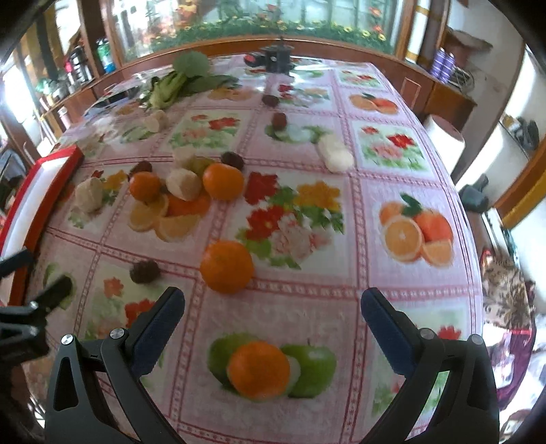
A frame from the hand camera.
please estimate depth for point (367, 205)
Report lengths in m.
0.182
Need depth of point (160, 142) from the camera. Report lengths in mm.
238
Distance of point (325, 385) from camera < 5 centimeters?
No.
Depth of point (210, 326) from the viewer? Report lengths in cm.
13.4
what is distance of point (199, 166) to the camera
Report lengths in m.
0.183
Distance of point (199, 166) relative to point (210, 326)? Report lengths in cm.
13.8
